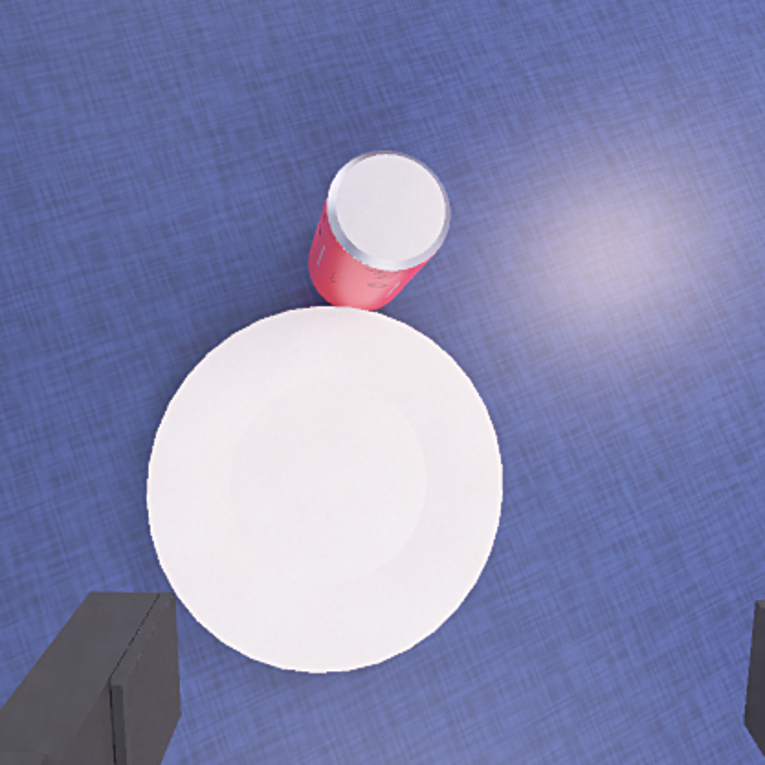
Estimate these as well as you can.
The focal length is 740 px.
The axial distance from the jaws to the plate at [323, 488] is 0.329 m.
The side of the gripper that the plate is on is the left.
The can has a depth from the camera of 0.379 m.
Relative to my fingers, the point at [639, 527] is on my right.
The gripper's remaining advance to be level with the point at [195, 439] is 0.317 m.
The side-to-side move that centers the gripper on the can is 0.023 m to the left.
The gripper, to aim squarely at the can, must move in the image up.
